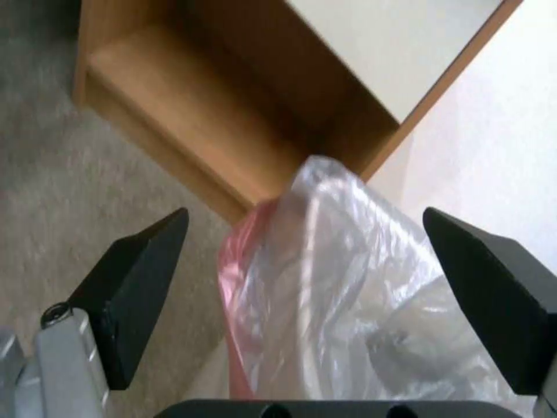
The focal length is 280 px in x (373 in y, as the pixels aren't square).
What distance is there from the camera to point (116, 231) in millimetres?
374

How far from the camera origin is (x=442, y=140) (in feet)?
2.178

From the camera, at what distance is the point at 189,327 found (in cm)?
37.3

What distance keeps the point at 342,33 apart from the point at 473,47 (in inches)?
5.15

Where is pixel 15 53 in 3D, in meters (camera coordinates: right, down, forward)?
(-0.375, -0.166, 0.402)

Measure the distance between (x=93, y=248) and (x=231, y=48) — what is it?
421 mm

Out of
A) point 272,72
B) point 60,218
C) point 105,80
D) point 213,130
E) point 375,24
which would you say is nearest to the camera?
point 375,24

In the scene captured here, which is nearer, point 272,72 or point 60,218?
point 60,218

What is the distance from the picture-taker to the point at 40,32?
43.8 cm

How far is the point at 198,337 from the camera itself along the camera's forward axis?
0.373 m

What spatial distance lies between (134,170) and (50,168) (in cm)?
10.0

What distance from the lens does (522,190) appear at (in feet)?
2.209

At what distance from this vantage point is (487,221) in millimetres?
728

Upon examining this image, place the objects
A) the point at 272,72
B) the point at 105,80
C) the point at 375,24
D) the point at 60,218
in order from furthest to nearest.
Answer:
the point at 272,72
the point at 105,80
the point at 60,218
the point at 375,24

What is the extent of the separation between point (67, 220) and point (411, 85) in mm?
425

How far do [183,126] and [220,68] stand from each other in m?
0.173

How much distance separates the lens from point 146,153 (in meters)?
0.449

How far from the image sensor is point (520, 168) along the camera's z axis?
25.70 inches

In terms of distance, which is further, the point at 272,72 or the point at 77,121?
the point at 272,72

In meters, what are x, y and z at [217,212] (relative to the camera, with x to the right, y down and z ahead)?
(-0.102, 0.003, 0.466)

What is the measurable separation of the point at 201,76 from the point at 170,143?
14.2 centimetres

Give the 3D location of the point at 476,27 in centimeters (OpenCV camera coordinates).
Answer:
(19.2, -13.3, 27.5)

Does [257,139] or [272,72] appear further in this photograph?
[272,72]
